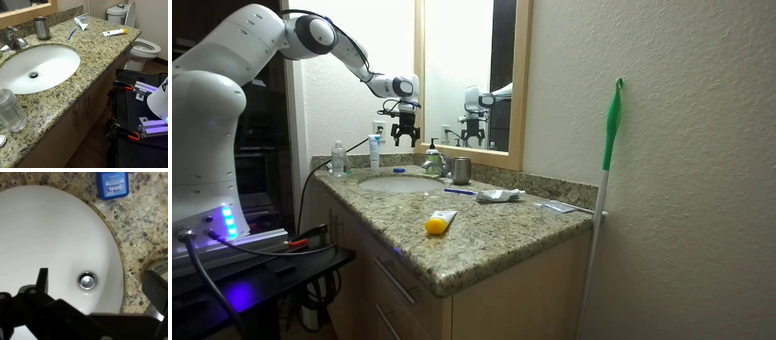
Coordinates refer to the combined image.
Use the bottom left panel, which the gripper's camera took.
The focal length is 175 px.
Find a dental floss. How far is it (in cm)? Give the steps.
Location: (113, 183)
Edge pixels: (96, 184), (128, 183)
Span in the image = √((128 − 96)² + (184 − 183)²) = 32 px
Real span ≈ 4.3 cm
Depth = focal length × real span / span in the image = 175 × 4.3 / 32 = 23.5 cm
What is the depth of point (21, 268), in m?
0.39
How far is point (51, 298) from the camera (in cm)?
10.8
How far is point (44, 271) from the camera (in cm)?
14.6
